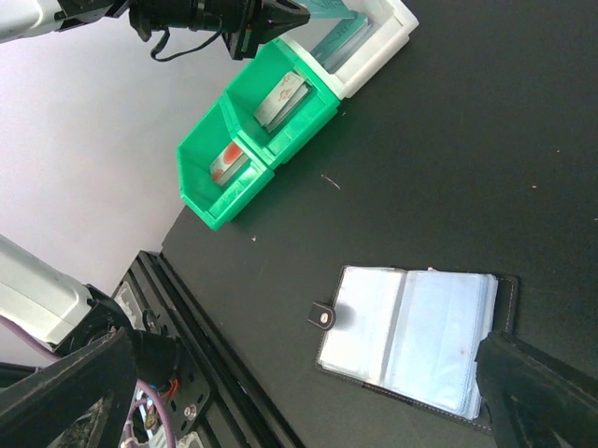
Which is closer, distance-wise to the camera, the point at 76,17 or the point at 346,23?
the point at 76,17

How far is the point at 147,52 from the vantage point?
620mm

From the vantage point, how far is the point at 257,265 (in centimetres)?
45.7

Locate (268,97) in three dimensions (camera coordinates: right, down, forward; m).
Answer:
(-0.042, -0.203, 0.579)

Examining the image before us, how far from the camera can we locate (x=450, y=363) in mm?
250

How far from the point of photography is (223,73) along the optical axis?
0.698 meters

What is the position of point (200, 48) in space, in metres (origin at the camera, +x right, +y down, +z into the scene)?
(-0.165, -0.308, 0.632)

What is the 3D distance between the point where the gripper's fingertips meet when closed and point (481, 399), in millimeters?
195

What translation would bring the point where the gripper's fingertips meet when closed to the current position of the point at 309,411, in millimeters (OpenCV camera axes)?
(10, 130, 223)

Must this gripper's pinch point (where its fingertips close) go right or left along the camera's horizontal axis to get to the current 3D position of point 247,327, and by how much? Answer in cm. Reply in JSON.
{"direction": "left", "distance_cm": 5.8}

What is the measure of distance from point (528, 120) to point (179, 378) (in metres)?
0.450

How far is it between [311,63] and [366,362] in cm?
33.9

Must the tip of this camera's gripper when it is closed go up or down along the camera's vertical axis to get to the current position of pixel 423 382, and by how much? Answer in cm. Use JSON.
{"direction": "down", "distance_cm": 7.8}

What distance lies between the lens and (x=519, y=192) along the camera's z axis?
27.6 cm

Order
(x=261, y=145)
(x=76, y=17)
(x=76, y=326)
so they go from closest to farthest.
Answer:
(x=76, y=17) < (x=76, y=326) < (x=261, y=145)

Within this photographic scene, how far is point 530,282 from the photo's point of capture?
0.246m

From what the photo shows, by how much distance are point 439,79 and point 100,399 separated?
16.01 inches

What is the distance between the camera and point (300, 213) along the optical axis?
0.443 m

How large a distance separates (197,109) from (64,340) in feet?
1.550

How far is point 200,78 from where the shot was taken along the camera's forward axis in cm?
67.9

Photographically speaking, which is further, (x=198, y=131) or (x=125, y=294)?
(x=125, y=294)

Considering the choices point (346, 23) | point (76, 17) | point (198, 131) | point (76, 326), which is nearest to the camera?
point (76, 17)

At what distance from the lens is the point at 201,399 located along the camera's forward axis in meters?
0.404

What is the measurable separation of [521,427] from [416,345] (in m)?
0.202

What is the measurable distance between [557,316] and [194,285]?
0.442 meters

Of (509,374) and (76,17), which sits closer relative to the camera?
(509,374)

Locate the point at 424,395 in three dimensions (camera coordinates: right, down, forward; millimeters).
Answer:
(90, 119, 253)
